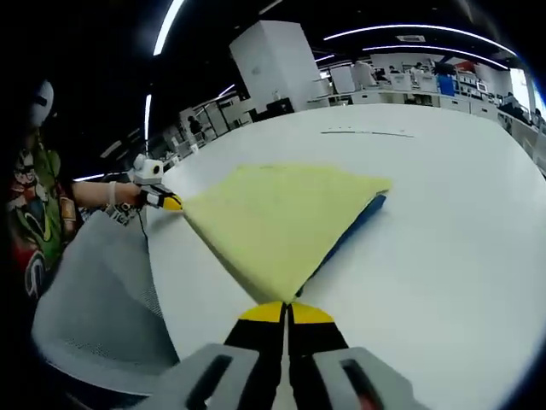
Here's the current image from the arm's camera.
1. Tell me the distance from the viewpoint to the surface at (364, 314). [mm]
112
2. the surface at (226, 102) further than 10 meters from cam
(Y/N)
N.
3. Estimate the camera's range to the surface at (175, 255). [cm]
25.9
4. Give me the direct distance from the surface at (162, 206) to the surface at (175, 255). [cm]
17.5
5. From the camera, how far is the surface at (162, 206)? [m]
0.361
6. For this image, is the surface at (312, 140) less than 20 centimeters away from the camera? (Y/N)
N.
